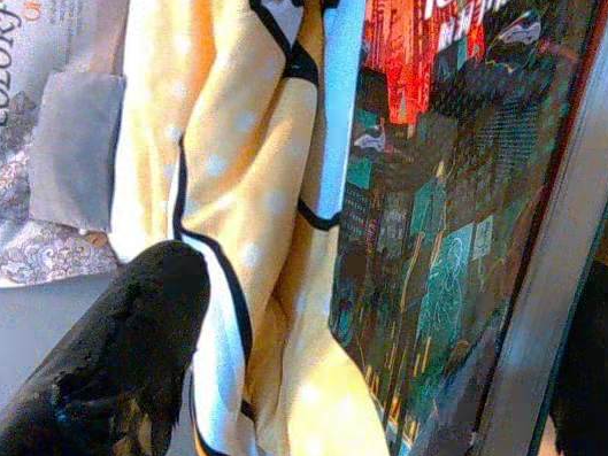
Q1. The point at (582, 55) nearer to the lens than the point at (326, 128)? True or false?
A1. true

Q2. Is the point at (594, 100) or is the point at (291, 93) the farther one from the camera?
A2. the point at (291, 93)

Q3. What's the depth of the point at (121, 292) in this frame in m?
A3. 0.077 m

